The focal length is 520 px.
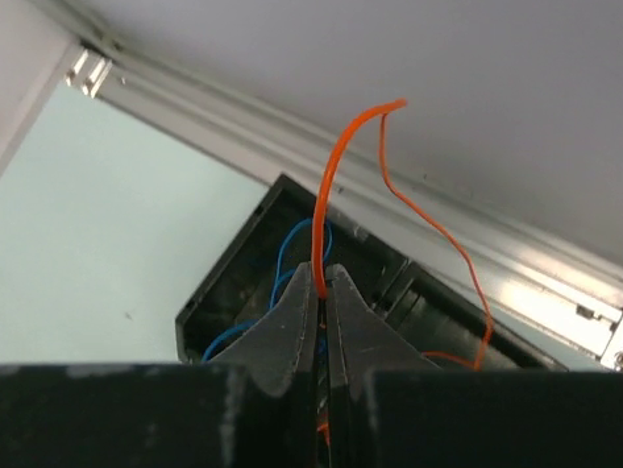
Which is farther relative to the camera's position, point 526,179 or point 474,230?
point 474,230

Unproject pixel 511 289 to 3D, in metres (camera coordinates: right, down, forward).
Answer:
(0.166, 0.046, 0.423)

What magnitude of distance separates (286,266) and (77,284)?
0.226 metres

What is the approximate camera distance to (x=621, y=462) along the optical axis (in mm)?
30

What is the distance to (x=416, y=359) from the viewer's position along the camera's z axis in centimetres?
8.2

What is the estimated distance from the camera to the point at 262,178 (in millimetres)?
497

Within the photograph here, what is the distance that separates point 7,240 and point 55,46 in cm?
23.3

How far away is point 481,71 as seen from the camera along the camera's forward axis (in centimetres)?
24.5

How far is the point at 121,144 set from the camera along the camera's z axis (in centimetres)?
54.5

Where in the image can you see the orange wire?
(324,201)

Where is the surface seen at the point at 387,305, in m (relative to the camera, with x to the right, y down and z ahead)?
(0.052, 0.048, 0.352)

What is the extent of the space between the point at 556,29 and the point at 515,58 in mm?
32

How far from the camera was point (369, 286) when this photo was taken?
1.427 feet

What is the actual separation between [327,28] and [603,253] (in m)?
0.291

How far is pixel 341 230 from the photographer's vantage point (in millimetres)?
376

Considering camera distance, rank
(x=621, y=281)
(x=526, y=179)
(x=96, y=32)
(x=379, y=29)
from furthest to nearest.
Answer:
(x=96, y=32) → (x=621, y=281) → (x=526, y=179) → (x=379, y=29)

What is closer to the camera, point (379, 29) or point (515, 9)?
point (515, 9)

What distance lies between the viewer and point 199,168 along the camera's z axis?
1.675ft
